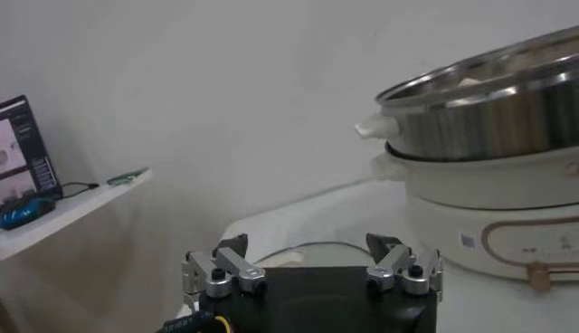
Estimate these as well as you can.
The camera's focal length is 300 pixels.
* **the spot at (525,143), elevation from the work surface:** 15.8 cm
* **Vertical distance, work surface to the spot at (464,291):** 0.0 cm
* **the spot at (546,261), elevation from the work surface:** 3.7 cm
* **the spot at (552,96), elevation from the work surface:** 19.4 cm
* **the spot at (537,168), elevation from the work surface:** 13.3 cm
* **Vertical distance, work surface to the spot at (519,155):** 14.9 cm
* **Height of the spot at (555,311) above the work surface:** 0.0 cm
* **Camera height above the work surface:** 26.5 cm
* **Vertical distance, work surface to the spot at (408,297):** 17.2 cm
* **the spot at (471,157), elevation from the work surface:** 15.1 cm
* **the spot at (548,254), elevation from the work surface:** 4.5 cm
